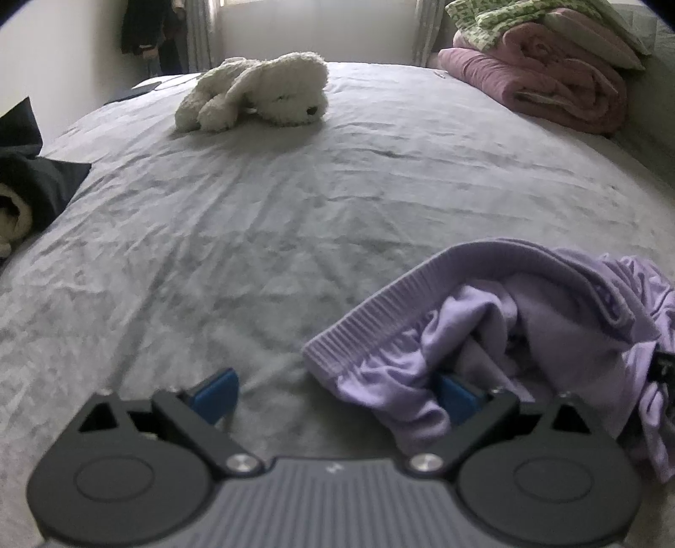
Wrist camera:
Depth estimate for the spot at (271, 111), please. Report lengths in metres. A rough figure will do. Approx. 0.41 metres
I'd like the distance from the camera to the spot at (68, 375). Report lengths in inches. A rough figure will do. Approx. 6 inches
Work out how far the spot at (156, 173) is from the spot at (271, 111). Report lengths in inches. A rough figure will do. Approx. 8 inches
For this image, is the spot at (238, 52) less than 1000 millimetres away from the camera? No
